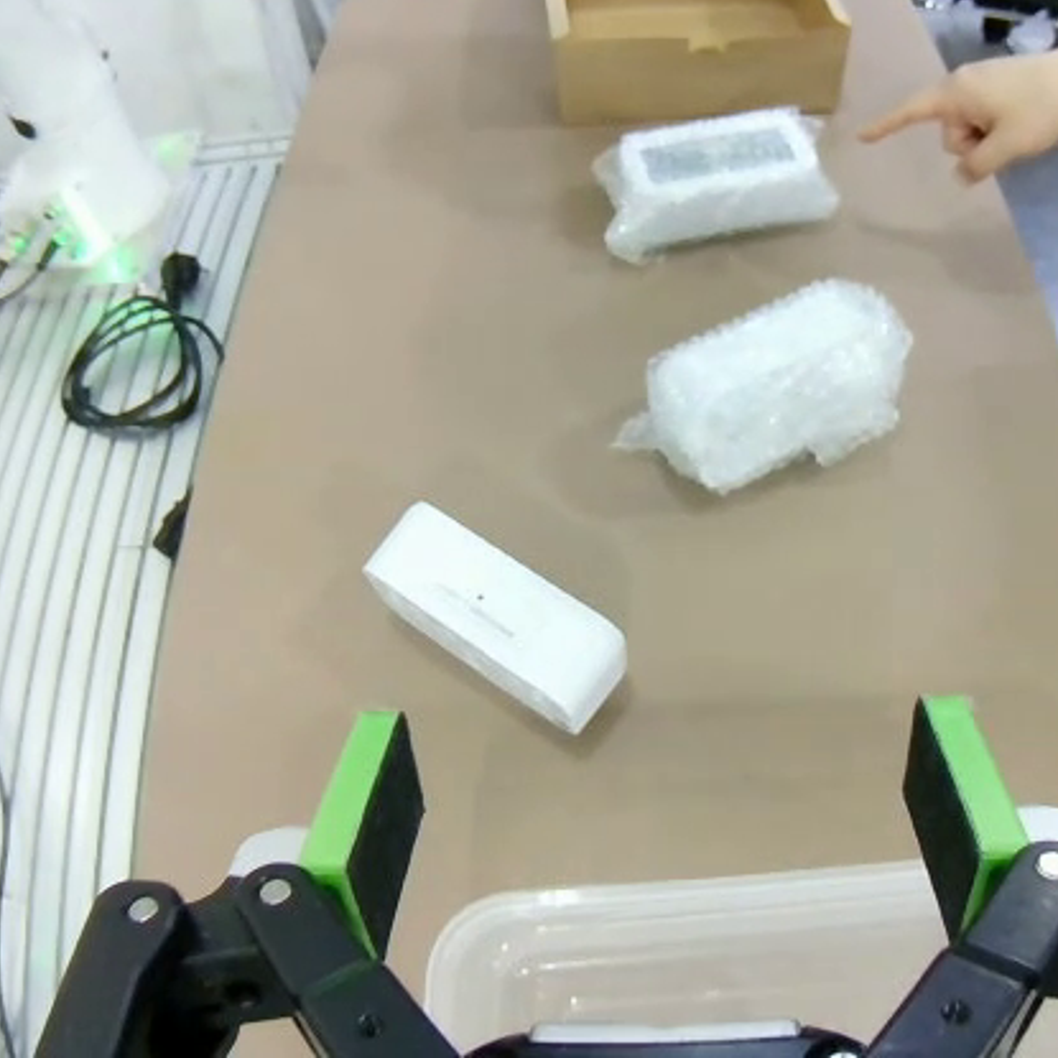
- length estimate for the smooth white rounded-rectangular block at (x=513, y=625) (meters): 0.136
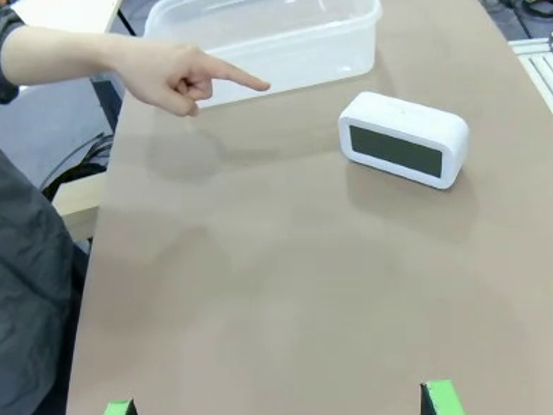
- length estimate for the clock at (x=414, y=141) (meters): 0.140
